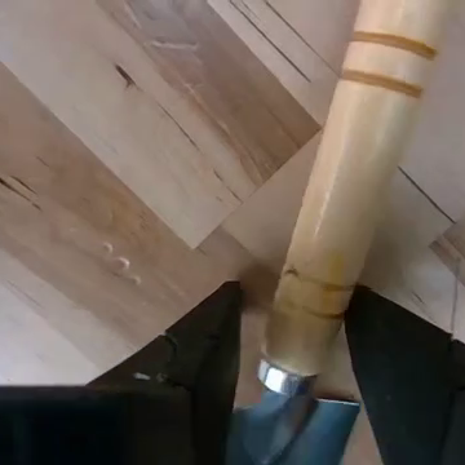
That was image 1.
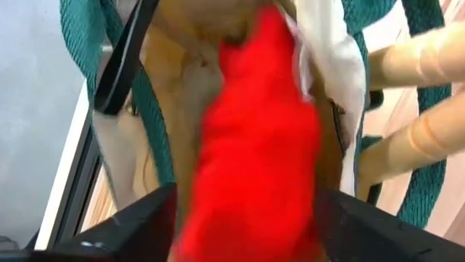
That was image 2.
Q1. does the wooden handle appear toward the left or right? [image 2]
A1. right

